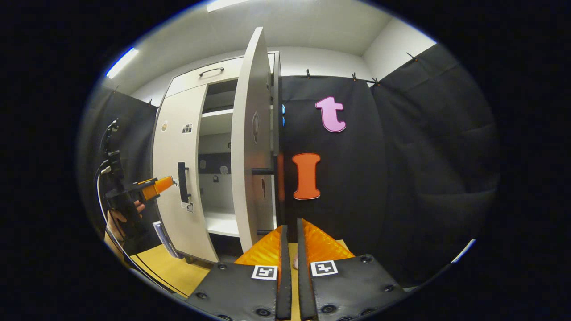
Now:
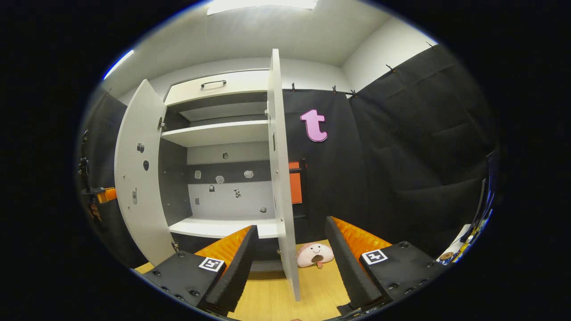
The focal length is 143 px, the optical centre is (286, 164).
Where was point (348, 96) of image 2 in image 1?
[369, 84]
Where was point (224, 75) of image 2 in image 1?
[223, 63]
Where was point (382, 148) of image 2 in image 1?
[407, 144]
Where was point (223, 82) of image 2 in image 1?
[220, 69]
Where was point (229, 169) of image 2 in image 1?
hidden
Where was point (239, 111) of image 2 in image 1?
hidden
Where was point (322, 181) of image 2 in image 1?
[337, 177]
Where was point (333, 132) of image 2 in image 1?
[352, 122]
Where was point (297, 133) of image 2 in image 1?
[311, 122]
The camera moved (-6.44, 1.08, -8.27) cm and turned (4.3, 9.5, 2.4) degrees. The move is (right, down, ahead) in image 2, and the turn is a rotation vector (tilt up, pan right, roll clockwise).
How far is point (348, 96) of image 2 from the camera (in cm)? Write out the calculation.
Match in image 1: (369, 84)
Lens distortion: too large to triangulate
Depth by eye ~ 94.6 cm
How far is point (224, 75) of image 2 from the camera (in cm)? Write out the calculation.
Match in image 1: (223, 63)
Lens distortion: too large to triangulate
Depth by eye ~ 44.0 cm
